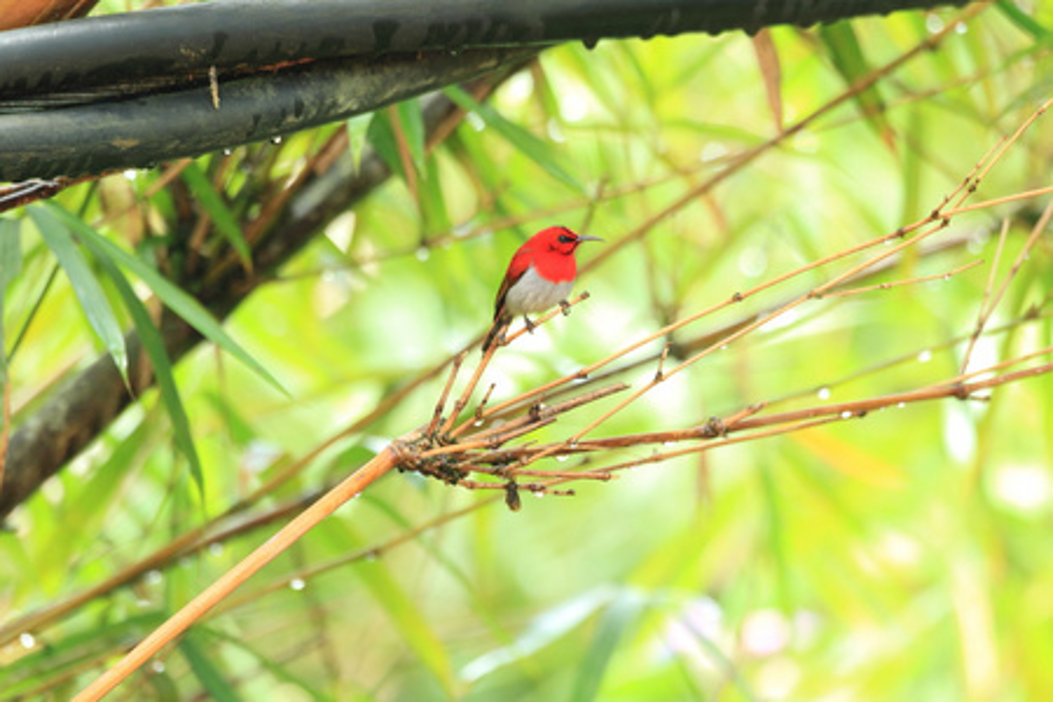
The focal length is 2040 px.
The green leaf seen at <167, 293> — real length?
~0.18 m

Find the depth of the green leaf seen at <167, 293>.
~1.20 m

